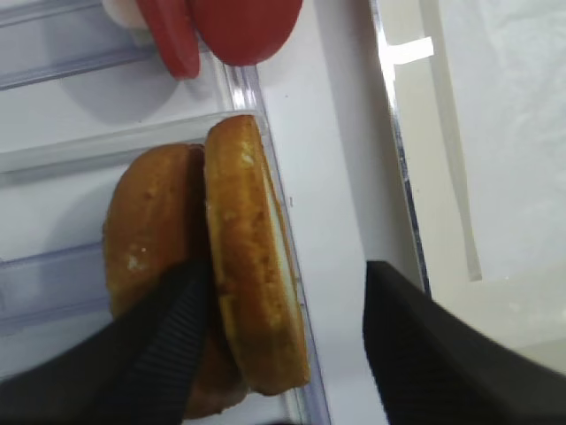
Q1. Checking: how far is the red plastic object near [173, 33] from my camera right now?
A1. Looks like 0.148 meters.

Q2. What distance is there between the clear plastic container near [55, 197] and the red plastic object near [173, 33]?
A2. I'd say 0.117 meters.

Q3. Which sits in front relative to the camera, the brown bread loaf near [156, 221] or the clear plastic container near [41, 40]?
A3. The closer one is the brown bread loaf.

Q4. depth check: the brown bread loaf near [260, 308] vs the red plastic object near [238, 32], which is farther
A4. I think the red plastic object.

